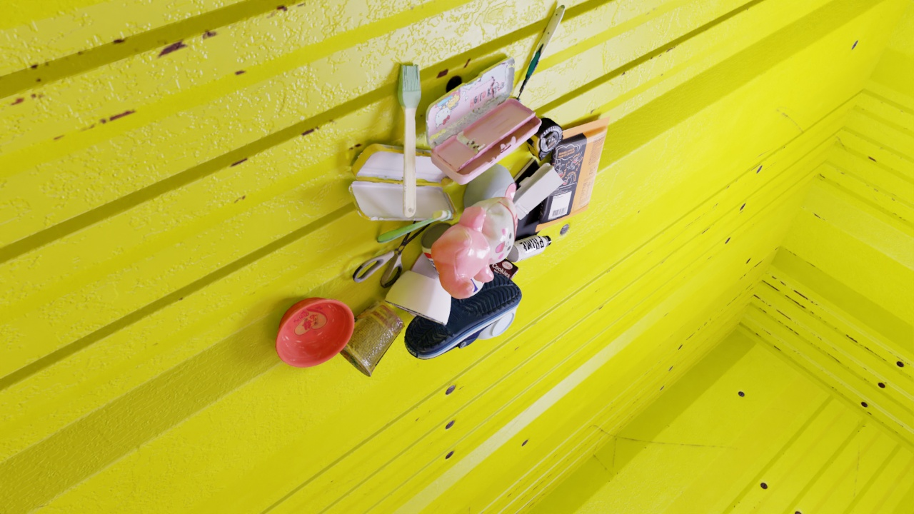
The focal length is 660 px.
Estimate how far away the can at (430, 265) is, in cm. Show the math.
Opposite edges: (430, 226), (469, 296)
Real span across the view ≈ 14.2 cm
Span in pixels = √((469 - 430)² + (296 - 226)²) = 80 px
Depth = focal length × real span / span in pixels = 660 × 14.2 / 80 = 117.2 cm
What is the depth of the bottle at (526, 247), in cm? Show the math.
Opposite edges: (507, 257), (551, 241)
Real span across the view ≈ 9.7 cm
Span in pixels = √((551 - 507)² + (257 - 241)²) = 47 px
Depth = focal length × real span / span in pixels = 660 × 9.7 / 47 = 136.2 cm
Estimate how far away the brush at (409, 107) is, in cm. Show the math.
Opposite edges: (409, 64), (409, 218)
Real span across the view ≈ 21.8 cm
Span in pixels = 218 - 64 = 154 px
Depth = focal length × real span / span in pixels = 660 × 21.8 / 154 = 93.4 cm
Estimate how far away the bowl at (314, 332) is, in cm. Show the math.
Opposite edges: (277, 332), (353, 332)
Real span across the view ≈ 11.9 cm
Span in pixels = 353 - 277 = 76 px
Depth = focal length × real span / span in pixels = 660 × 11.9 / 76 = 103.3 cm
